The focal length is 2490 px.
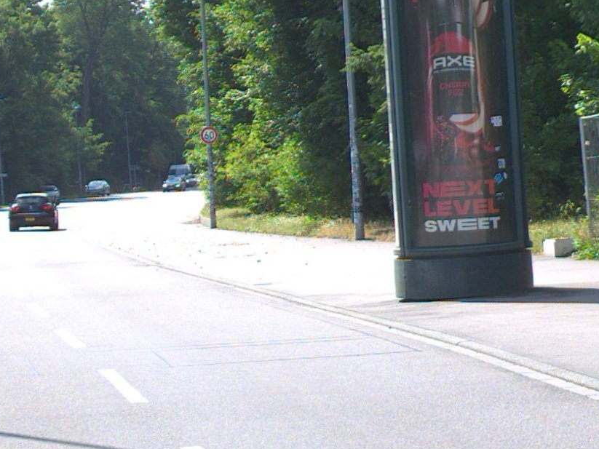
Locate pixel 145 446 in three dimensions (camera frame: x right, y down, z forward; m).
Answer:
(-0.92, 1.32, 14.97)

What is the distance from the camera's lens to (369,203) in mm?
63969

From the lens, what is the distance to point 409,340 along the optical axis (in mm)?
22443

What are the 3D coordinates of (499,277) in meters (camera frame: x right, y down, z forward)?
(2.18, 0.58, 27.03)

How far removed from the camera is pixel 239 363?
68.4 ft

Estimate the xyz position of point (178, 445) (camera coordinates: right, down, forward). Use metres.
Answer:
(-0.72, 1.32, 15.02)

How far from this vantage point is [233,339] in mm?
23906

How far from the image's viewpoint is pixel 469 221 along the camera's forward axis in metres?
27.0

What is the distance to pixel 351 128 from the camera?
207 ft

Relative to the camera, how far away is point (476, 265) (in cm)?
2702

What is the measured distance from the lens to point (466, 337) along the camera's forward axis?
22032mm

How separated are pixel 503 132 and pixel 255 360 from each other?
7006mm

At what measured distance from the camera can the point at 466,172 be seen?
27.1 m
